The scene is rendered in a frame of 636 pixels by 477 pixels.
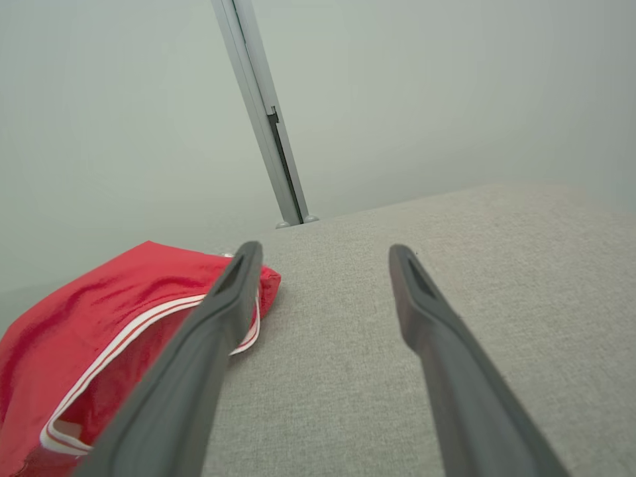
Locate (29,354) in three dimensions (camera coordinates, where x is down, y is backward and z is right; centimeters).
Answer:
(7.7, -21.3, -19.0)

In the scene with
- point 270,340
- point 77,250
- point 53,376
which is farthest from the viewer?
point 77,250

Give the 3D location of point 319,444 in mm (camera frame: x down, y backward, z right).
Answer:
(125, -196, 1)

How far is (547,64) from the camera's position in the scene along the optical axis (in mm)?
591

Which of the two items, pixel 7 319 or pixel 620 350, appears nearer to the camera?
pixel 620 350

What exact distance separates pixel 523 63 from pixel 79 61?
0.86m

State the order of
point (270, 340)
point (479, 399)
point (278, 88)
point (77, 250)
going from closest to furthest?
1. point (479, 399)
2. point (270, 340)
3. point (278, 88)
4. point (77, 250)

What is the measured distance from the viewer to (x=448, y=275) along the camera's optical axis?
0.29 m

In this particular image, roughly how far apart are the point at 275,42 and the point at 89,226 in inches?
24.69

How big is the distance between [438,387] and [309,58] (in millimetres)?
659

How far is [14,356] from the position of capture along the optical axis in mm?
212

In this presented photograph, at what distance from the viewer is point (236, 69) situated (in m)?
0.62

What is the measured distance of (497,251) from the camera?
1.017 feet

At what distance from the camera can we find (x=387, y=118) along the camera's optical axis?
656 millimetres

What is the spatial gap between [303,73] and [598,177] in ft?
2.28

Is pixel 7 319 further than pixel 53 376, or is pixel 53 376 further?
pixel 7 319

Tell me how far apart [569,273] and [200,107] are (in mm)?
670

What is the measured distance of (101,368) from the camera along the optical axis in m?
0.20

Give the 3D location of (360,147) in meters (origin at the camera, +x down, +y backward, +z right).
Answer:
(-0.196, -0.688, 0.090)

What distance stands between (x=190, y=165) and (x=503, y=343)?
0.69 metres

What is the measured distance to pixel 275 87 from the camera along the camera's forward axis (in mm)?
637

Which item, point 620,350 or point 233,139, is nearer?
point 620,350

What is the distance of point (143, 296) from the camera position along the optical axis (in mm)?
234
